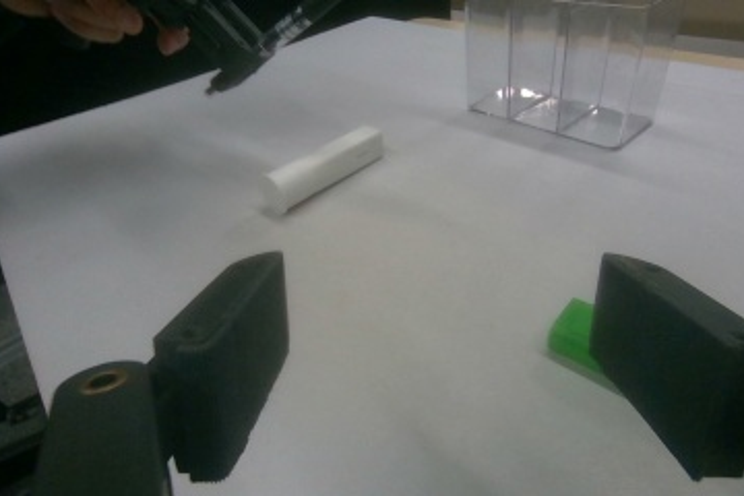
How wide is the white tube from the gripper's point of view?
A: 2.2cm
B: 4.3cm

A

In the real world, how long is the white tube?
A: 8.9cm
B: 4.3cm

A

